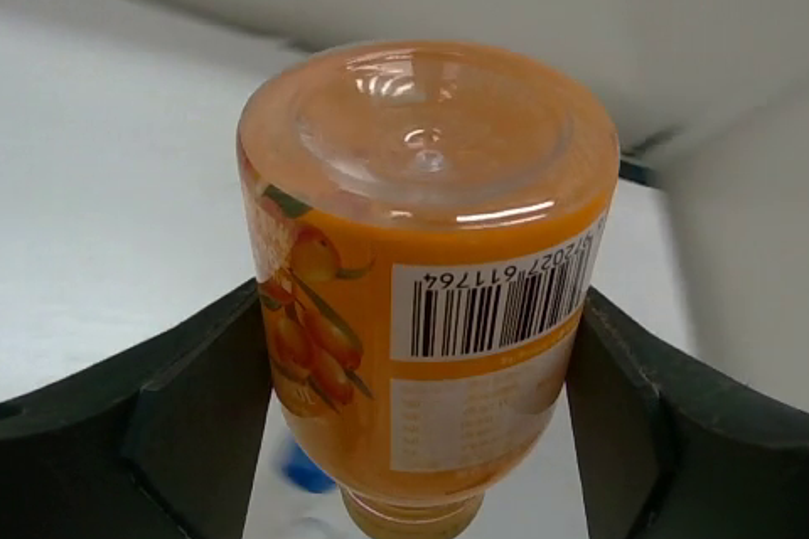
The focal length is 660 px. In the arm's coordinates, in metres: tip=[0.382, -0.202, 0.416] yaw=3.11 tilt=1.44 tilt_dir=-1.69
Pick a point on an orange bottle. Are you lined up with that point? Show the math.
Orange bottle: pixel (423, 214)
Where the gripper would land if lowered straight down: (94, 491)
Gap right in the image: about -0.033 m (as if seen from straight overhead; perspective puts the point's pixel right of the landing spot)
Gap up in the image: about -0.017 m (as if seen from straight overhead; perspective puts the point's pixel above the landing spot)
Image right, in the arm's axes = (cos(yaw), sin(yaw)) = (cos(3.11), sin(3.11)) = (-1.000, 0.032)
Image up, in the arm's axes = (-sin(yaw), cos(yaw)) = (-0.032, -1.000)
Move = gap right * image right + gap up * image up = -0.033 * (-1.000, 0.032) + (-0.017) * (-0.032, -1.000) = (0.034, 0.016) m
New position = tip + move = (0.382, -0.202) + (0.034, 0.016) = (0.416, -0.186) m
Distance to move = sqrt(0.034^2 + 0.016^2) = 0.038 m
Lined up (within 0.02 m)? 0.038 >= 0.02, so no
